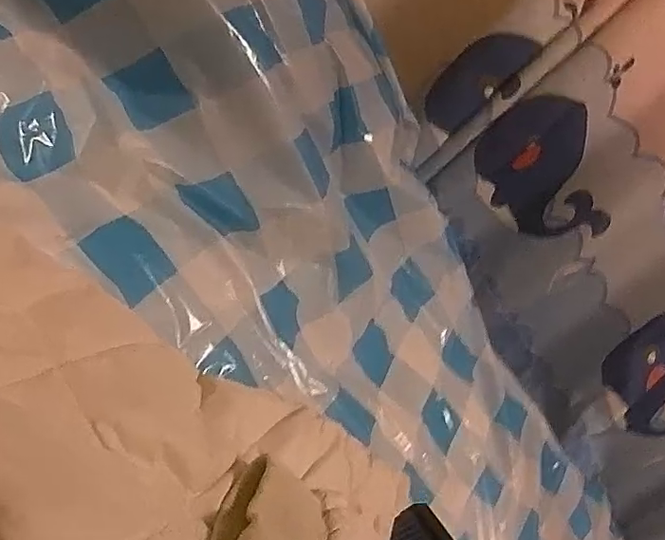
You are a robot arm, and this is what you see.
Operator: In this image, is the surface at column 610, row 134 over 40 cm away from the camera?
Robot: Yes
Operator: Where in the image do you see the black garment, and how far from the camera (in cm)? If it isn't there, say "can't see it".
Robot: can't see it
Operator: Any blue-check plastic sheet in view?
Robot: Yes
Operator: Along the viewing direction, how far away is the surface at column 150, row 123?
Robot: 42.5 cm
